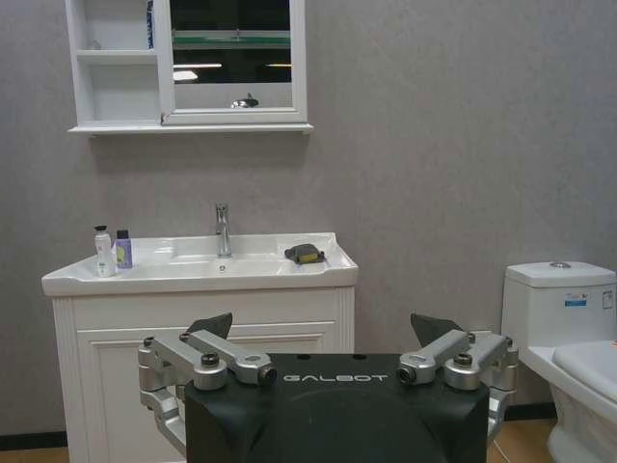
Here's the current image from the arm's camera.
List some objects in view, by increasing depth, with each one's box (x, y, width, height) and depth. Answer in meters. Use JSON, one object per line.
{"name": "white bottle", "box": [94, 226, 22, 52], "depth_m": 1.003}
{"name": "purple bottle", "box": [115, 230, 18, 39], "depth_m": 1.102}
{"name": "black and yellow object", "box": [284, 244, 41, 20], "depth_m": 1.134}
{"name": "white mirror cabinet", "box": [66, 0, 246, 135], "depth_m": 1.204}
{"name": "chrome faucet", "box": [215, 204, 17, 54], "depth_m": 1.211}
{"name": "white toilet", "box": [502, 262, 115, 201], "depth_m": 1.235}

